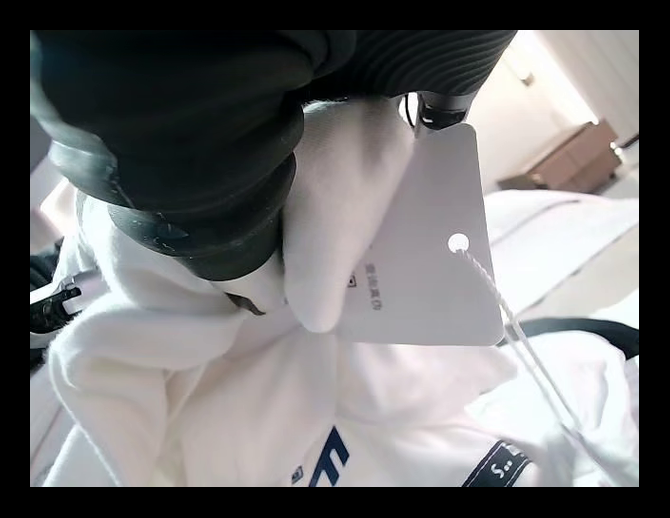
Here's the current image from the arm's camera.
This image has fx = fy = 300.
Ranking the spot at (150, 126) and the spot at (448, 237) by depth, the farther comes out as the spot at (448, 237).
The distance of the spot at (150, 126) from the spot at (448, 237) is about 9.4cm.
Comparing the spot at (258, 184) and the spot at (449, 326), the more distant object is the spot at (449, 326).
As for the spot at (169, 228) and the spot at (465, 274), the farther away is the spot at (465, 274).
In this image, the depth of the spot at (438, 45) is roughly 7.2cm.
